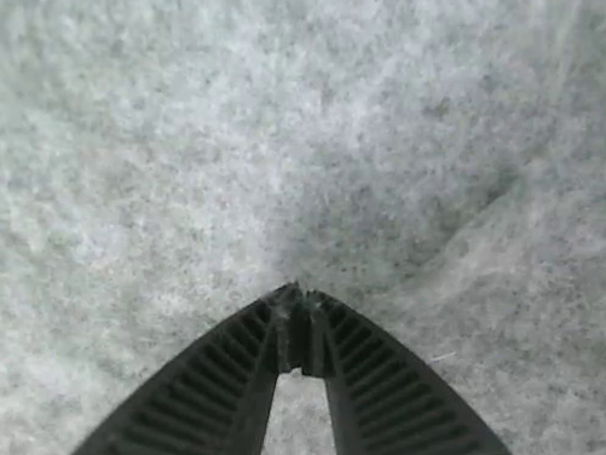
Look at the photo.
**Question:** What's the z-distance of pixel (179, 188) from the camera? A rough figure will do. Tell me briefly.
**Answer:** Approximately 5 inches.

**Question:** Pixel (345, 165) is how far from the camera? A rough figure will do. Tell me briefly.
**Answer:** Somewhere near 4 inches.

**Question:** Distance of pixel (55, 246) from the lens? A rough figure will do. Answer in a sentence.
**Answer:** The camera is 5 inches from pixel (55, 246).

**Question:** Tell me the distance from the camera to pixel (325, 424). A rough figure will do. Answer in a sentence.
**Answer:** The depth is 5 inches.

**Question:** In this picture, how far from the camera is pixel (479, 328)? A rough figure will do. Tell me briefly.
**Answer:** Roughly 5 inches.

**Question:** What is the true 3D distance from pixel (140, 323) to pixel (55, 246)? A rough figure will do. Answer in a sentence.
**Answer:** I'd say 1 inch.

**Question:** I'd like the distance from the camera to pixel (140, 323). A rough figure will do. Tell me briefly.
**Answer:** Maybe 5 inches.

